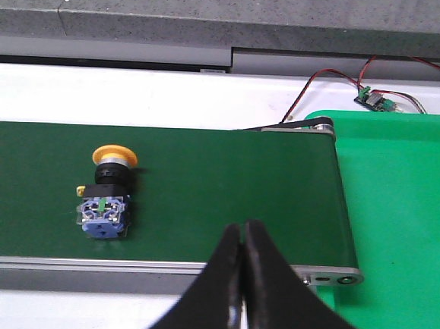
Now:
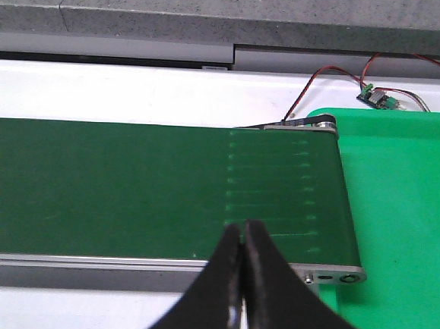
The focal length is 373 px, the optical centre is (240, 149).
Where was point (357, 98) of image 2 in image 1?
[354, 100]
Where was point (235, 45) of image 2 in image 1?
[233, 48]
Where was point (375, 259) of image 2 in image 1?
[372, 261]
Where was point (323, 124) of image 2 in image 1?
[320, 126]
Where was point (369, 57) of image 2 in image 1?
[366, 60]
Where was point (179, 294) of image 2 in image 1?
[179, 295]
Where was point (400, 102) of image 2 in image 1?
[398, 104]
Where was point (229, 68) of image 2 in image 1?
[227, 71]
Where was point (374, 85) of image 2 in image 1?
[371, 87]
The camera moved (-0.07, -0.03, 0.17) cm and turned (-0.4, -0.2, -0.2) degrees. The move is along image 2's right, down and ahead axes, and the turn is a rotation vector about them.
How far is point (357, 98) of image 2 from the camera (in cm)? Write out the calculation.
Match in image 1: (354, 100)
Lens distortion: small
With the camera's turn undone = (354, 100) rotated by (0.4, 0.2, 0.2) degrees = (356, 98)
Disparity in x = 356 - 357 = -1 px, too small to triangulate
Estimated depth ≈ 53.2 cm
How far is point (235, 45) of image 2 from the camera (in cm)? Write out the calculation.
Match in image 1: (233, 48)
Lens distortion: small
With the camera's turn undone = (233, 48) rotated by (0.4, 0.2, 0.2) degrees = (235, 45)
Disparity in x = 235 - 235 = 0 px, too small to triangulate
Estimated depth ≈ 54.6 cm
